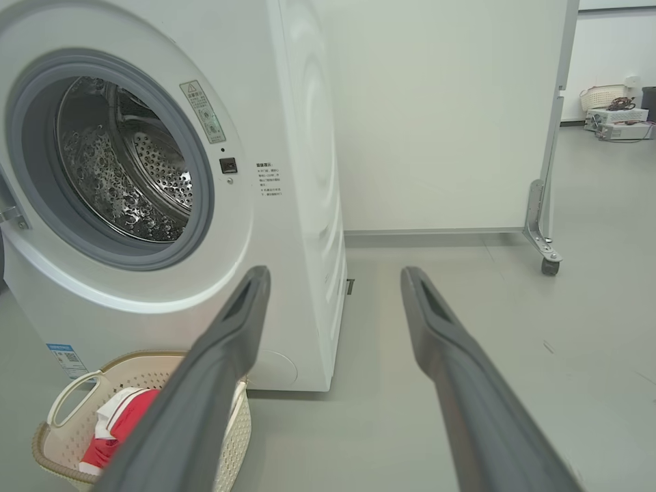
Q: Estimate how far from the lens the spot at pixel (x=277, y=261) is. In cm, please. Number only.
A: 52.2
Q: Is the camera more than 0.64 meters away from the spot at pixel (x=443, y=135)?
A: Yes
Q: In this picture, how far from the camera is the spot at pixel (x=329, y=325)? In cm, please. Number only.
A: 69.0
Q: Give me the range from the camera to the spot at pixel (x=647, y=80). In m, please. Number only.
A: 3.058
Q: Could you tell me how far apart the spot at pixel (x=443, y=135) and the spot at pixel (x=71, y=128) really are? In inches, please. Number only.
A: 36.4
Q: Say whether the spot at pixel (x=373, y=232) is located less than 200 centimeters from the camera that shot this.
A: Yes
